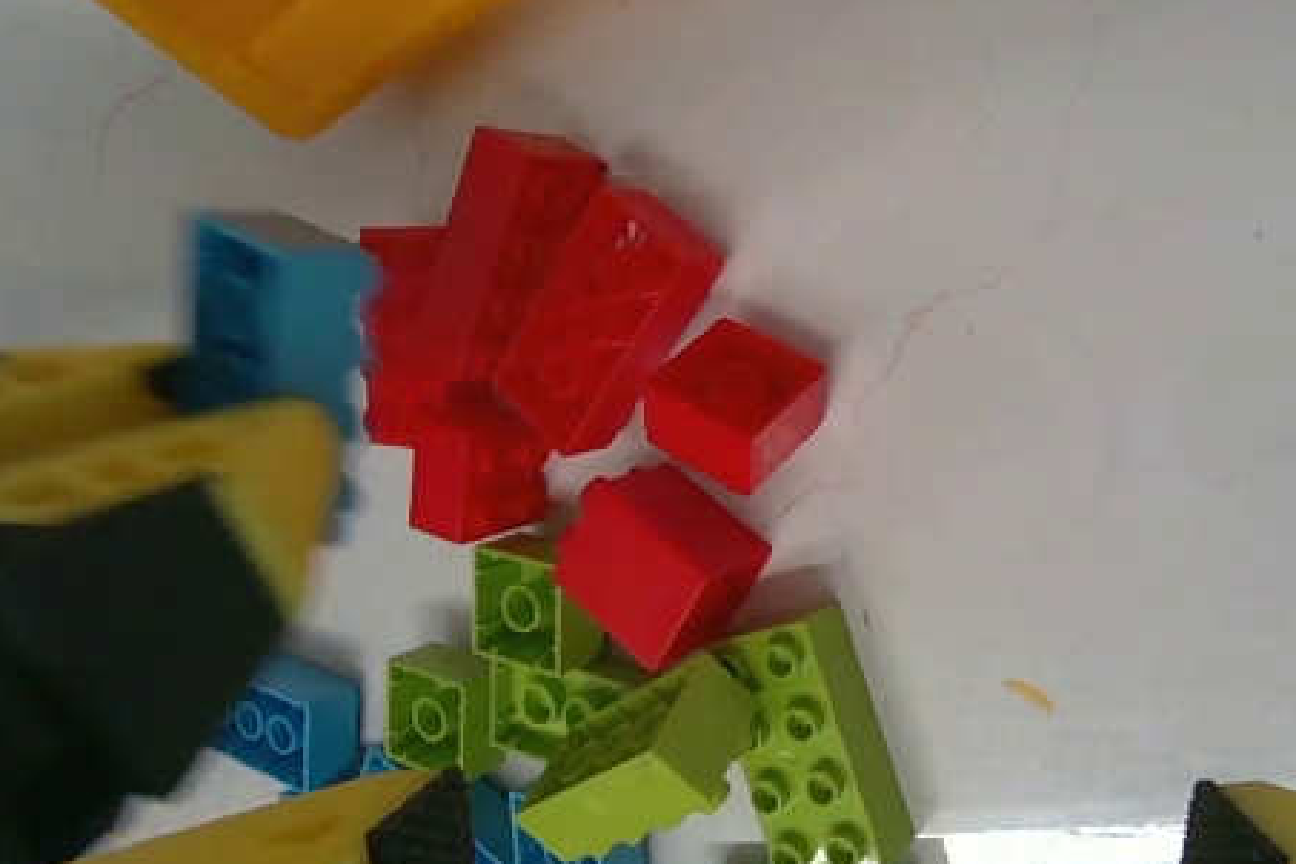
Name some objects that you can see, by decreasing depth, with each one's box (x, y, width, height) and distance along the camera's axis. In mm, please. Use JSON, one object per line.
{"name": "green toy brick", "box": [386, 644, 118, 134], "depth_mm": 333}
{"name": "green toy brick", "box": [489, 655, 158, 106], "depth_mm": 327}
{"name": "red toy brick", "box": [360, 226, 83, 220], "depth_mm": 321}
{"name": "green toy brick", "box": [472, 535, 132, 137], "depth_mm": 313}
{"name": "red toy brick", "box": [409, 383, 140, 161], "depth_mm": 300}
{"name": "red toy brick", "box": [415, 126, 192, 257], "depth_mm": 280}
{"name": "red toy brick", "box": [492, 186, 232, 269], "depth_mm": 276}
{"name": "red toy brick", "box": [555, 463, 215, 209], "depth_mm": 272}
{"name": "red toy brick", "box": [644, 318, 183, 177], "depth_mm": 260}
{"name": "green toy brick", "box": [521, 655, 234, 206], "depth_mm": 247}

